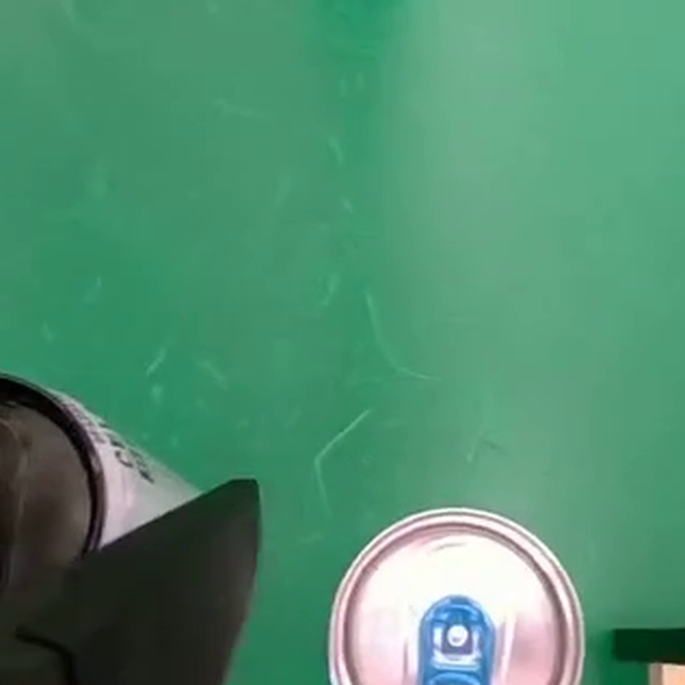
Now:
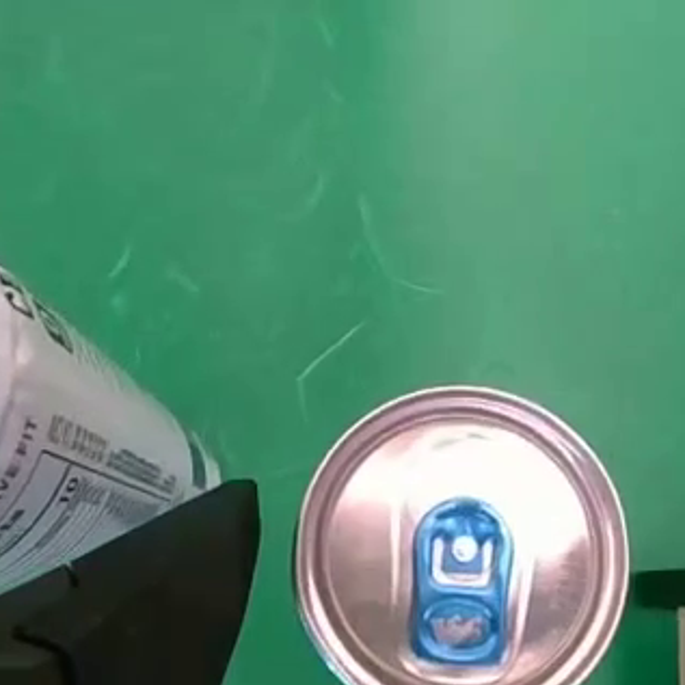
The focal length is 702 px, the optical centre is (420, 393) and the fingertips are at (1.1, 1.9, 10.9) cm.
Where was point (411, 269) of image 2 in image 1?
[414, 358]
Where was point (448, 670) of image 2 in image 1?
out of view
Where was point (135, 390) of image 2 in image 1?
[182, 485]
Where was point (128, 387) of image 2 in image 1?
[180, 488]
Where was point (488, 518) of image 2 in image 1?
[475, 611]
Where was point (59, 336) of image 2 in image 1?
[145, 472]
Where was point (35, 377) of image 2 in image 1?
[136, 513]
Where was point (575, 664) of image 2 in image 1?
out of view
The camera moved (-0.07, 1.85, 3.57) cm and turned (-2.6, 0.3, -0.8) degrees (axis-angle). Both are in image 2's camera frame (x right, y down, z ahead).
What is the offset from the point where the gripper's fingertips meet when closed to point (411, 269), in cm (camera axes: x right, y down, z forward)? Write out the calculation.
Same point in image 1: (414, 358)
Lens distortion: small
With the camera's turn undone = (414, 358) rotated by (2.6, -0.3, 0.8) degrees = (411, 326)
Shift in y = 326 − 269 = 57 px
Pixels from centre = 326 − 393 = -67 px
Depth = (focal length × move down − pixels from centre × move ahead) ÷ shift = (702 × 1.85 − (-67) × 3.57) ÷ 57 = (1298.7 − (-239.19)) ÷ 57 = 1537.89 ÷ 57 = 27.0 cm
Right of the camera = (x − centre x) × depth ÷ focal length = (411 − 420) × 27.0 ÷ 702 = -0.3 cm
Down from the camera = (y − centre y) × depth ÷ focal length = (269 − 393) × 27.0 ÷ 702 = -4.8 cm
Offset = (right, down, depth) − fingertips = (-0.3, -4.8, 27.0) − (1.1, 1.9, 10.9) = (-1.4, -6.7, 16.1) cm
Between the fingers? no
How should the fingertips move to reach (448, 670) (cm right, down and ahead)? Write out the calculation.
Same point in image 1: out of view, so can't triangulate
Depth ≈ 10.7 cm
Right of the camera = (x − centre x) × depth ÷ focal length = (448 − 420) × 10.7 ÷ 702 = 0.4 cm
Down from the camera = (y − centre y) × depth ÷ focal length = (670 − 393) × 10.7 ÷ 702 = 4.2 cm
Offset = (right, down, depth) − fingertips = (0.4, 4.2, 10.7) − (1.1, 1.9, 10.9) = (-0.7, 2.3, -0.2) cm
Between the fingers? no
